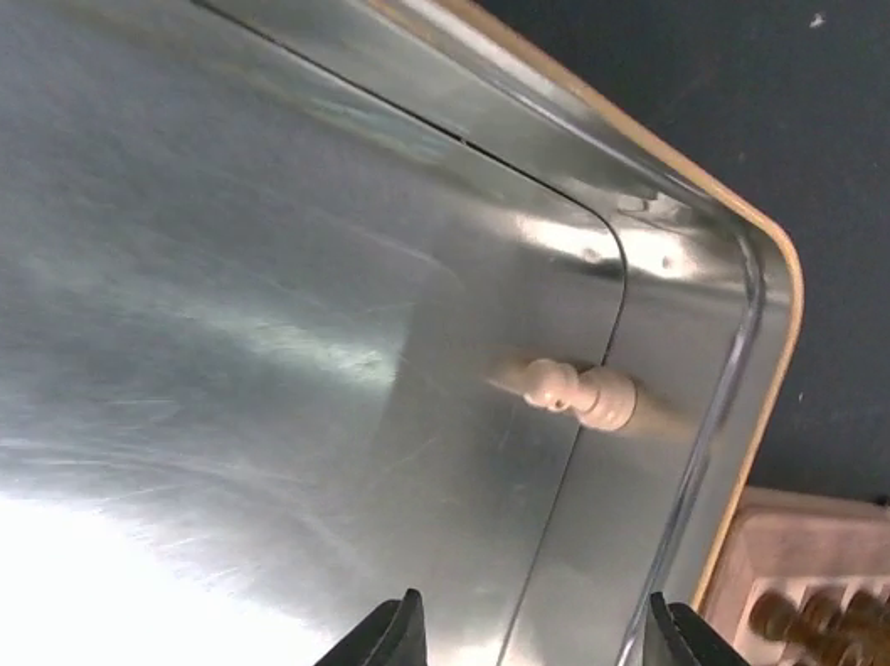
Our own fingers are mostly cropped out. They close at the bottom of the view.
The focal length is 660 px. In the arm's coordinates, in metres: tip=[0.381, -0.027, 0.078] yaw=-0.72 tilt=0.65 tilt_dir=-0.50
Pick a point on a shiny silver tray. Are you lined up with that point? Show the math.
Shiny silver tray: at (285, 217)
Spot straight below the gripper: (358, 481)
Offset right in the image ≈ -0.010 m
Offset up in the image ≈ 0.057 m
Image right, in the arm's axes = (cos(yaw), sin(yaw)) = (cos(-0.72), sin(-0.72)) = (0.752, -0.659)
Image up, in the arm's axes = (-sin(yaw), cos(yaw)) = (0.659, 0.752)
Move = offset right · image right + offset up · image up = -0.010 · (0.752, -0.659) + 0.057 · (0.659, 0.752) = (0.030, 0.049) m
Target = tip + move = (0.381, -0.027) + (0.030, 0.049) = (0.411, 0.022) m
Distance to move = √(0.030² + 0.049²) = 0.057 m
Lined up (within 0.02 m)? 0.057 ≥ 0.02, so no
